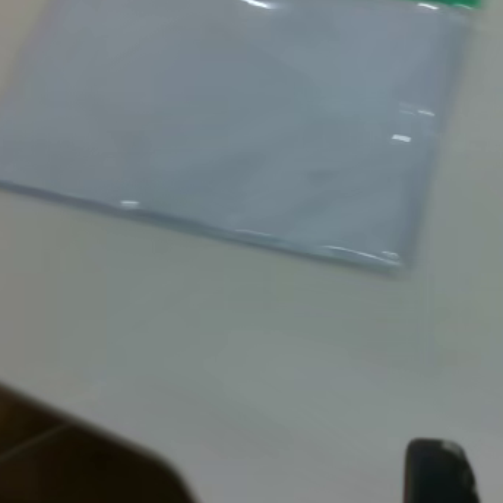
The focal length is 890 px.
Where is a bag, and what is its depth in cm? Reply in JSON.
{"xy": [237, 119], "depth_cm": 62.1}
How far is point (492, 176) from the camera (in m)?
0.595
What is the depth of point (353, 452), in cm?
50.9
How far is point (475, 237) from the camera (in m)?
0.574
